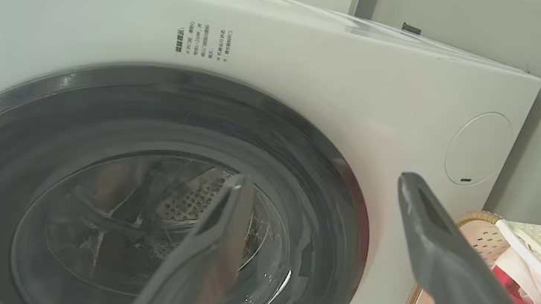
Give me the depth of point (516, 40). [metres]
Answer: Around 0.53 metres.
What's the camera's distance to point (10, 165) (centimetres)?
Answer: Around 38 centimetres.
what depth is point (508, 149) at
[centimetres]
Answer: Around 48 centimetres.
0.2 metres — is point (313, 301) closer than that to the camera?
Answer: Nope.
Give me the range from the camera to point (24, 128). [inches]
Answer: Around 15 inches.
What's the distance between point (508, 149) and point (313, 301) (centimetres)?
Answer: Around 35 centimetres.
